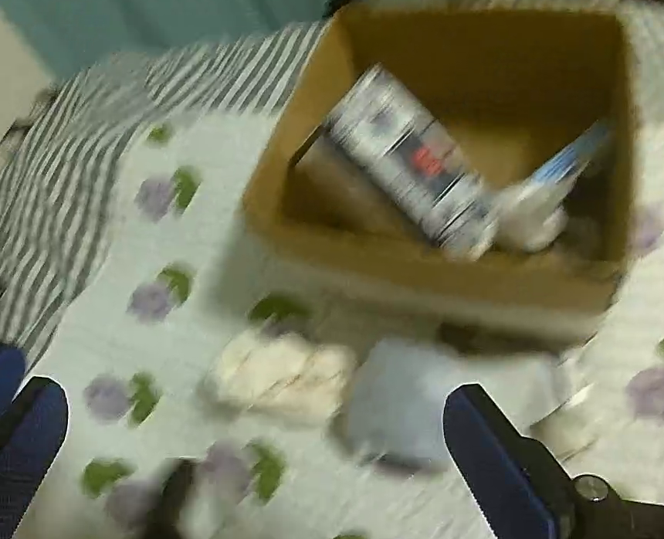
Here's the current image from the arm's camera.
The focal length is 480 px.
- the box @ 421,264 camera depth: 22.8 cm
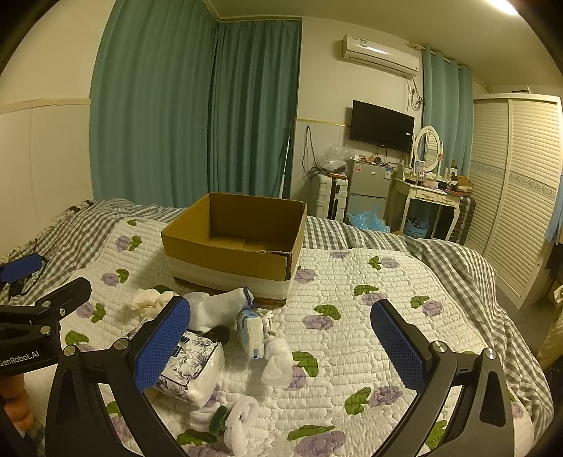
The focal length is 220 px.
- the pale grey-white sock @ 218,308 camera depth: 25.8 cm
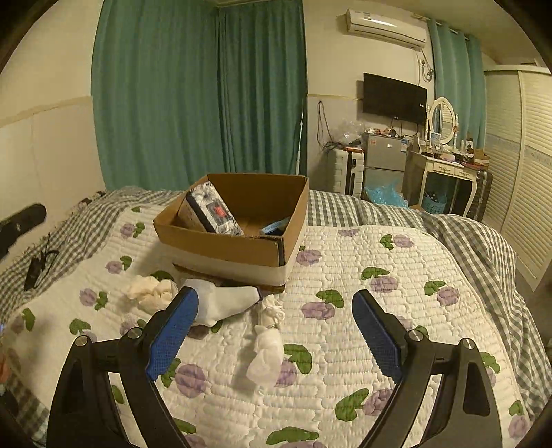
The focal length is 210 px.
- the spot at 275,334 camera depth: 22.4 cm
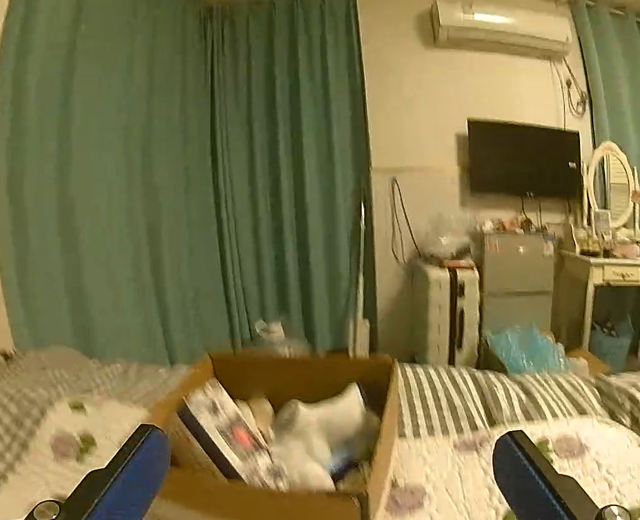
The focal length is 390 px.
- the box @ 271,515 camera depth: 23.4 cm
